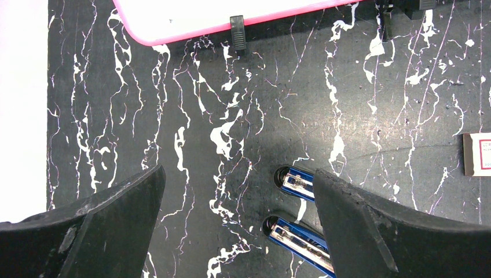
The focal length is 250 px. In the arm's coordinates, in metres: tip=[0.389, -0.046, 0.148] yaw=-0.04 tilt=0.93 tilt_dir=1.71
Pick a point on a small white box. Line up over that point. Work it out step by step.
Small white box: at (476, 140)
Where the gripper would land: (265, 161)
Gap right in the picture ≈ 0.191 m
Gap up in the picture ≈ 0.023 m
Picture right, in the arm's axes = (cos(yaw), sin(yaw)) = (cos(-0.04), sin(-0.04)) = (0.999, -0.040)
Picture up, in the arm's axes = (-sin(yaw), cos(yaw)) = (0.040, 0.999)
Move = gap right · picture right + gap up · picture up = 0.191 · (0.999, -0.040) + 0.023 · (0.040, 0.999) = (0.192, 0.015) m
Goal = tip + move = (0.389, -0.046) + (0.192, 0.015) = (0.581, -0.031) m
Length of the move = √(0.192² + 0.015²) = 0.193 m
Already lined up (within 0.02 m)? 0.193 ≥ 0.02, so no
